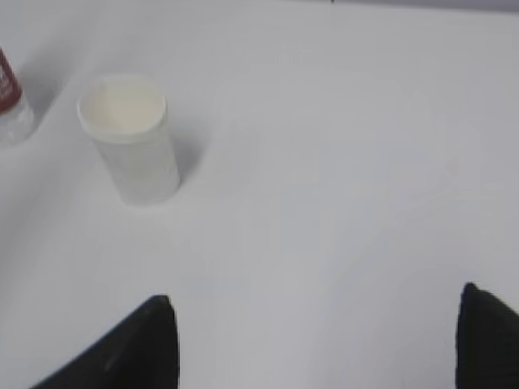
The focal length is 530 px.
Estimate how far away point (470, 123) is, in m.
0.55
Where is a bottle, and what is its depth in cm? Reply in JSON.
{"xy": [0, 109], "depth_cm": 47.2}
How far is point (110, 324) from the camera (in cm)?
39.6
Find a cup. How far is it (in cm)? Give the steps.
Location: (121, 112)
Edge pixels: (104, 77), (169, 195)
Size in pixels = sqrt((169 - 104)^2 + (195 - 77)^2) = 135 px
Actual size ≈ 10.9 cm
Depth = focal length * actual size / size in pixels = 530 * 10.9 / 135 = 42.8 cm
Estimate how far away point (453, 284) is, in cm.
42.3
